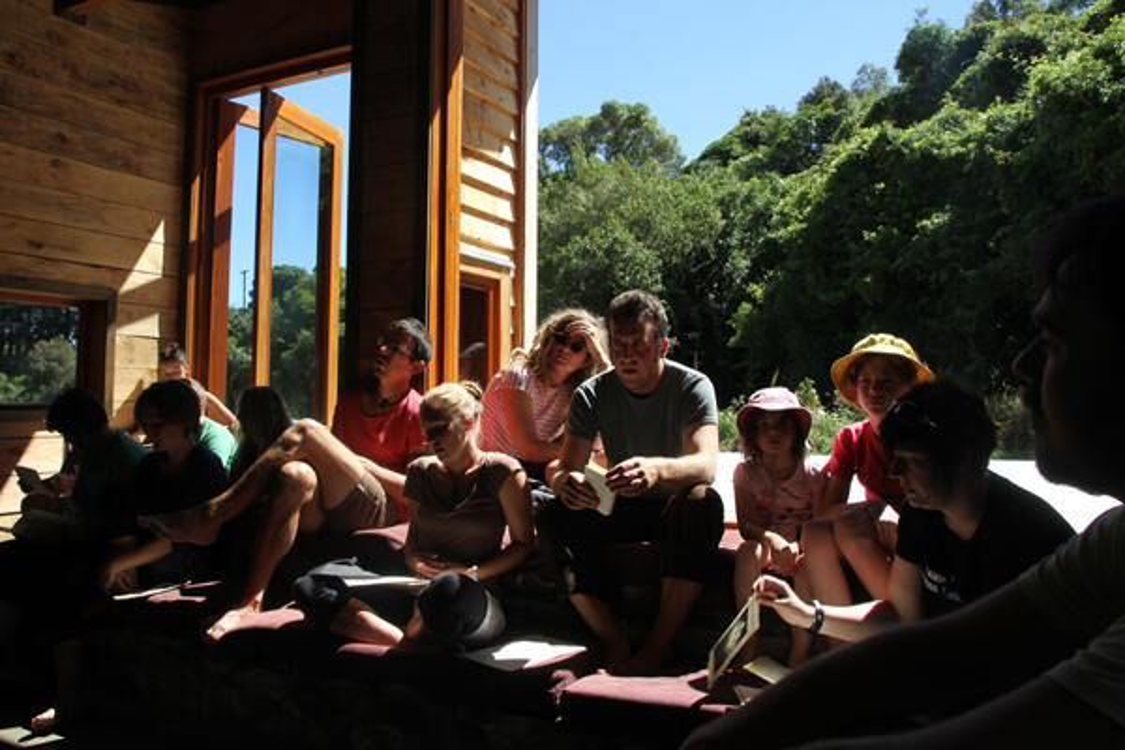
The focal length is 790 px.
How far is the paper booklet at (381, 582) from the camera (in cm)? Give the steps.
Edge pixels: (342, 580), (429, 583)
Actual size ≈ 28.5 cm
Size in pixels = sqrt((429 - 342)^2 + (583 - 580)^2) = 87 px
Distance = focal length * actual size / size in pixels = 790 * 28.5 / 87 = 258.8 cm
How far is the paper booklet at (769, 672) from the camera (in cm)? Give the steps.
Edge pixels: (742, 666), (790, 671)
Actual size ≈ 10.8 cm
Size in pixels = sqrt((790 - 742)^2 + (671 - 666)^2) = 48 px
Distance = focal length * actual size / size in pixels = 790 * 10.8 / 48 = 177.8 cm
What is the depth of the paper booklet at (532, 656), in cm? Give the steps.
Edge pixels: (477, 663), (584, 645)
Actual size ≈ 32.6 cm
Size in pixels = sqrt((584 - 477)^2 + (663 - 645)^2) = 109 px
Distance = focal length * actual size / size in pixels = 790 * 32.6 / 109 = 236.3 cm
